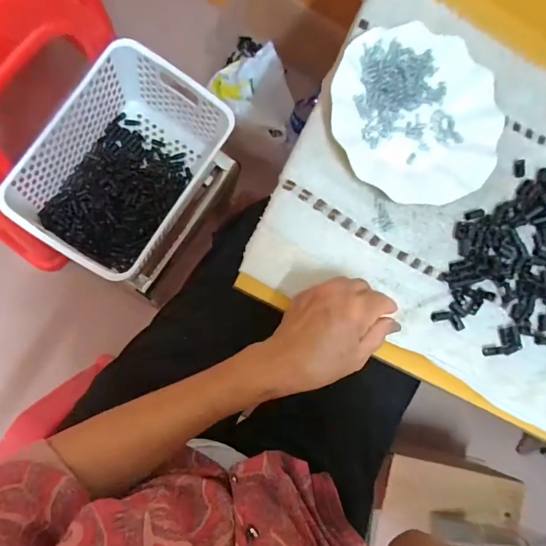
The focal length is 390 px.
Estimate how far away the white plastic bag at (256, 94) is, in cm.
84.1
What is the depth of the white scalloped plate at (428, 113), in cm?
40.4
